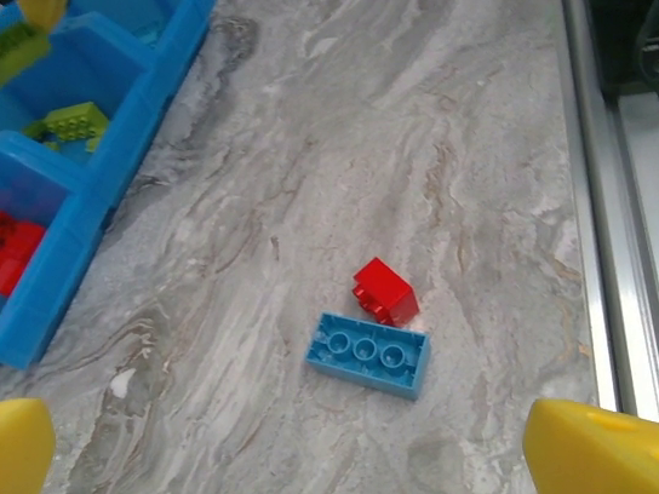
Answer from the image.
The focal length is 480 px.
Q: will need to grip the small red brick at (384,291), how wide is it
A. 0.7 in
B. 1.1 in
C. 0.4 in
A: B.
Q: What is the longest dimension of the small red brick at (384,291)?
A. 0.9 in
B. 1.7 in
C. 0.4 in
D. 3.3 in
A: B.
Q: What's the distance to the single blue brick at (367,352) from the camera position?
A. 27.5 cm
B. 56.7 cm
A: A.
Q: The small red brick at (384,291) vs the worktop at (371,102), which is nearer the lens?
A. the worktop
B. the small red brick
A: B.
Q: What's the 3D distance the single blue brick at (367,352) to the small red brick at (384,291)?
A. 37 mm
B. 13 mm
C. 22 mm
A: A.
